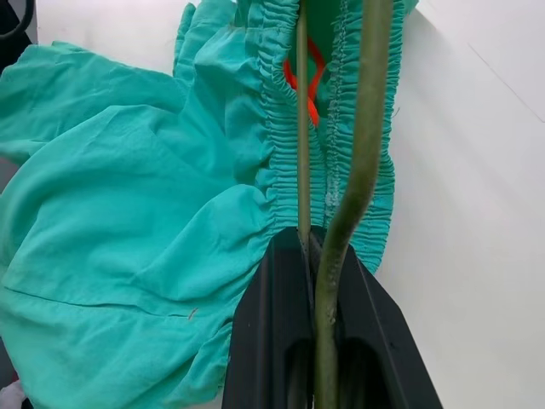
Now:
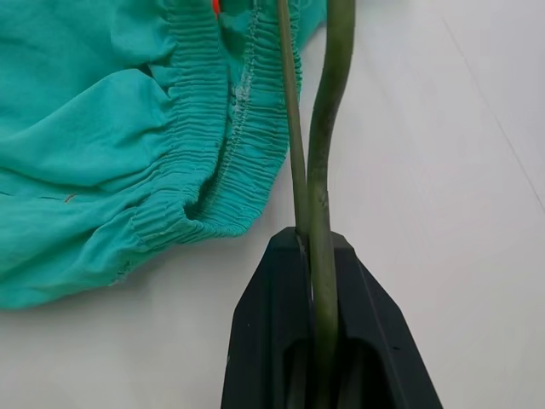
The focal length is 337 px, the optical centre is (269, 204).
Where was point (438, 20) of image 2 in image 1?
[469, 44]
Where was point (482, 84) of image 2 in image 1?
[529, 94]
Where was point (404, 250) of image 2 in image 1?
[488, 274]
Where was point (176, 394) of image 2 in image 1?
out of view
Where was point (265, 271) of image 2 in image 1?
on the gripper
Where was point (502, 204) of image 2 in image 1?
out of view
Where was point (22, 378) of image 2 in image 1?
out of view
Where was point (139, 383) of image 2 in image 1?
out of view
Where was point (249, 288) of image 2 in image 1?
on the gripper
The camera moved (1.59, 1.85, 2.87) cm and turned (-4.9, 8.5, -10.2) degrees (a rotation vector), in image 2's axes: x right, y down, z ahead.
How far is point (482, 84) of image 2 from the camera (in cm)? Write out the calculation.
Same point in image 1: (529, 94)
Lens distortion: small
Corrected for the turn = (529, 94) rotated by (4.9, -8.5, 10.2) degrees = (478, 115)
Disparity in y = 115 - 84 = 31 px
Pixels from centre = 115 - 204 = -89 px
Depth = (focal length * move down - pixels from centre * move ahead) / disparity = (337 * 1.85 - (-89) * 2.87) / 31 = (623.45 - (-255.43)) / 31 = 878.88 / 31 = 28.4 cm
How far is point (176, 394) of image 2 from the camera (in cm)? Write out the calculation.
Same point in image 1: out of view, so can't triangulate
Estimated depth ~ 13.8 cm
